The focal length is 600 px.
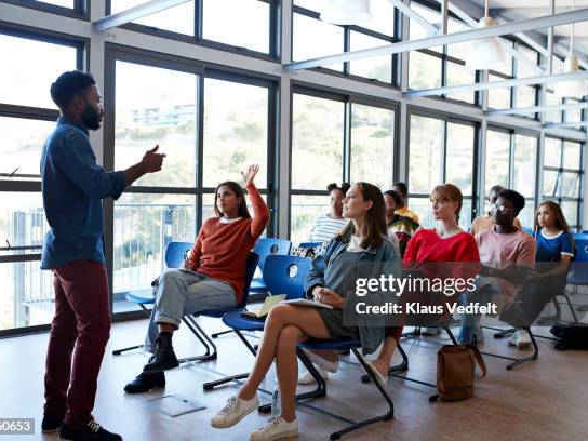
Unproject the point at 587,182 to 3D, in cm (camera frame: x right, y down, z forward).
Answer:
(631, -83, 1309)

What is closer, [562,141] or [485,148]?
[485,148]

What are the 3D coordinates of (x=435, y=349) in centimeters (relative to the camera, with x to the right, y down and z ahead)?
(106, 97, 455)

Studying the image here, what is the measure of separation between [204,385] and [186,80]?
3269mm

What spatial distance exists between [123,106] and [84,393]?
3285 millimetres

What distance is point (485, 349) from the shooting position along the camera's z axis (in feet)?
15.3

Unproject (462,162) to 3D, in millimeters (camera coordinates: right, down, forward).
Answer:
(2705, -931, 9761)

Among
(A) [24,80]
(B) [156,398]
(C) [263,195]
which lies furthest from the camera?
(C) [263,195]

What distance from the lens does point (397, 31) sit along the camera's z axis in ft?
27.0

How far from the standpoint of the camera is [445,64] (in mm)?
9081

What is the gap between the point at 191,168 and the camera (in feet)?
19.2

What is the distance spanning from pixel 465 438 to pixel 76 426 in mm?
1780

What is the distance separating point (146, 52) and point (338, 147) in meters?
2.95

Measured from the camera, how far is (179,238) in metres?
5.93

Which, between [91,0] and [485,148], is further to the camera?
[485,148]

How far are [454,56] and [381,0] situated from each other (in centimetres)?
192

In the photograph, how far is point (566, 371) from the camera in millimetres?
4084

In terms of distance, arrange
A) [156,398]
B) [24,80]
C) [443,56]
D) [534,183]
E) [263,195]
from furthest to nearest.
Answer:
1. [534,183]
2. [443,56]
3. [263,195]
4. [24,80]
5. [156,398]

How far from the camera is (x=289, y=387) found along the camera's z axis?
2764 millimetres

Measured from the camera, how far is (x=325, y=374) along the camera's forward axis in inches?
143

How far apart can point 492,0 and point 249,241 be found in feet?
24.3

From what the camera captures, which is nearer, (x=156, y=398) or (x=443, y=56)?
(x=156, y=398)

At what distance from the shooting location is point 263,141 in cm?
658
